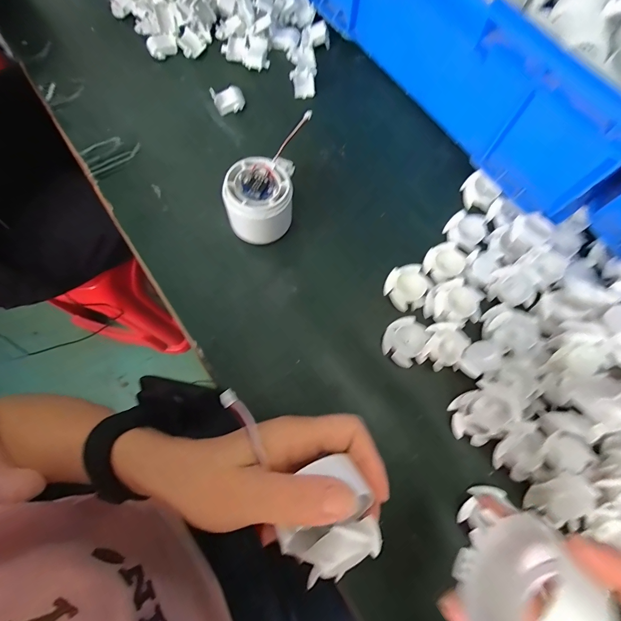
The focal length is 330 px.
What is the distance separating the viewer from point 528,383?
0.897ft

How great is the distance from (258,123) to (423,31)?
187 mm

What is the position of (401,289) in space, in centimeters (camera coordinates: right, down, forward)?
(8.4, -2.0, 30.5)

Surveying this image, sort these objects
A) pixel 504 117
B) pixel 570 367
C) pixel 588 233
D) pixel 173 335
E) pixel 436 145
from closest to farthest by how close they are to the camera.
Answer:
pixel 570 367 → pixel 504 117 → pixel 588 233 → pixel 436 145 → pixel 173 335

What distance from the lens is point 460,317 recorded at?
29.0 cm

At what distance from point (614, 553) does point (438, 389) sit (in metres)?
0.162

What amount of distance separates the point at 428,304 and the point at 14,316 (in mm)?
1055

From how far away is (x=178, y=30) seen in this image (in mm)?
385

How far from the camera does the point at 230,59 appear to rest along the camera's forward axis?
1.249 ft

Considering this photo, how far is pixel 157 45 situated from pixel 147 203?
20.6 cm

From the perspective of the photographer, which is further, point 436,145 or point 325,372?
point 436,145

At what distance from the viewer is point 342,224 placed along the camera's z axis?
1.071 feet

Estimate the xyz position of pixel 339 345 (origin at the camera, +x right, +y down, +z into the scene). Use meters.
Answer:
(0.027, 0.033, 0.313)

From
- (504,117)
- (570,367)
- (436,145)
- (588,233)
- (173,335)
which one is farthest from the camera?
(173,335)

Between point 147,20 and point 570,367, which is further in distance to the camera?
point 147,20

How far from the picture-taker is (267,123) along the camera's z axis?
37.0 centimetres

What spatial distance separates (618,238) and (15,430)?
0.526 metres

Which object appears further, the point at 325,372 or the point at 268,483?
the point at 325,372

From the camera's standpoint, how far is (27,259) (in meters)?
0.463

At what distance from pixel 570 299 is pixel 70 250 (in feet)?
2.027

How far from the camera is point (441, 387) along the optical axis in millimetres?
291

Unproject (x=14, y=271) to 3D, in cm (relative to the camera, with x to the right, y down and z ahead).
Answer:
(-42.2, -5.6, 47.3)

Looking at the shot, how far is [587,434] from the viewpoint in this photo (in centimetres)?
24.4
